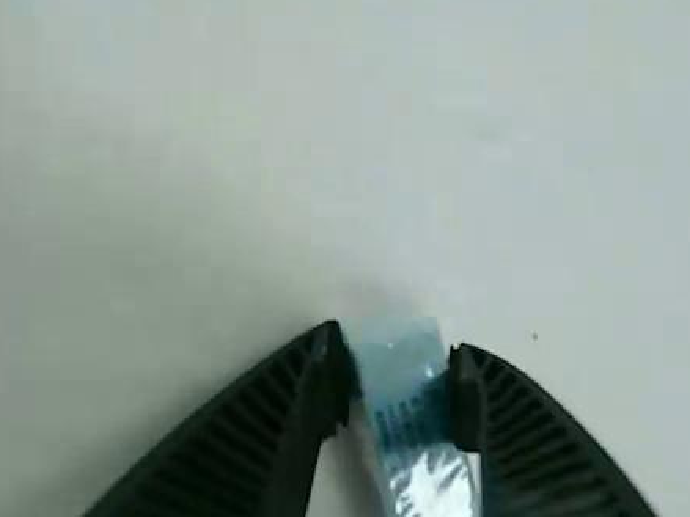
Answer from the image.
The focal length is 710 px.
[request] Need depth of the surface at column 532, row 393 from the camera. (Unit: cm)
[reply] Around 10.7cm.
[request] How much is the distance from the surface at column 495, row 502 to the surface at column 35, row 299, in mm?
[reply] Around 84mm.
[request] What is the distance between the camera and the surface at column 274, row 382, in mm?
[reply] Around 112mm.
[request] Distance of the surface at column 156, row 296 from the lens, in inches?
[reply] Around 5.2in.
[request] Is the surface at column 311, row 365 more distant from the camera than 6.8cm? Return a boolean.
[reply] True
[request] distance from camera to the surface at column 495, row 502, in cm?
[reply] Around 9.0cm.
